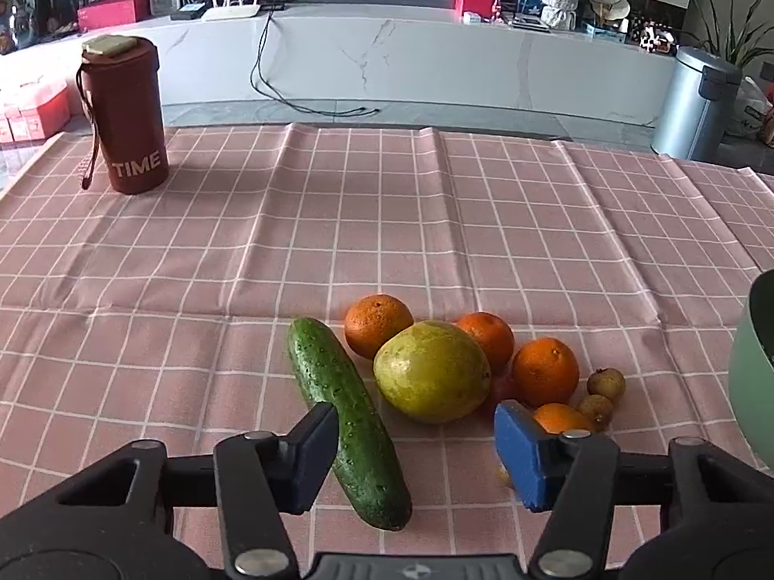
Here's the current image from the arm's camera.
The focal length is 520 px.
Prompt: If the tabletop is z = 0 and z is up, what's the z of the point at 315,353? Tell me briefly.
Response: It's 34 millimeters up.

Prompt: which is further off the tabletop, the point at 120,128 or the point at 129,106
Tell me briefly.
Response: It's the point at 129,106.

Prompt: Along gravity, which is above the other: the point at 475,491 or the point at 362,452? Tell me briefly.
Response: It's the point at 362,452.

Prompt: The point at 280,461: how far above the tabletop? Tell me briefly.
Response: It's 182 millimeters up.

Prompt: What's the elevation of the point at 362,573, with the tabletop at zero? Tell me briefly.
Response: Its height is 211 millimeters.

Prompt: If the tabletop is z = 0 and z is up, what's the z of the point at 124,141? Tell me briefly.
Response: Its height is 62 millimeters.

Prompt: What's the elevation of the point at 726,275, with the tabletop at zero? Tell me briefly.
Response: Its height is 0 millimeters.

